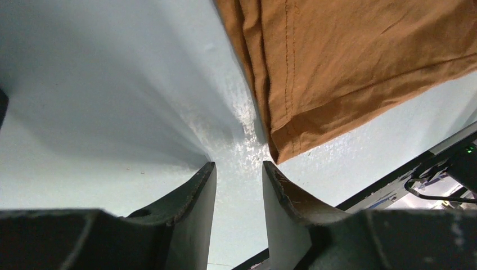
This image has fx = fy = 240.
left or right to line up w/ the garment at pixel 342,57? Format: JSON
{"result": "right"}

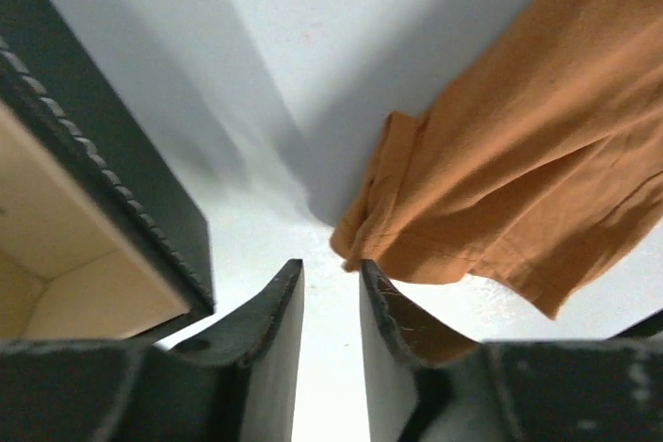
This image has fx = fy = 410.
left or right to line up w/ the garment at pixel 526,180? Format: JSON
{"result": "right"}

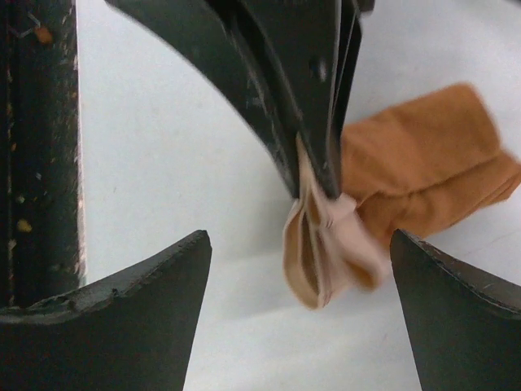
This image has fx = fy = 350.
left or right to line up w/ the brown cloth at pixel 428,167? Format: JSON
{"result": "right"}

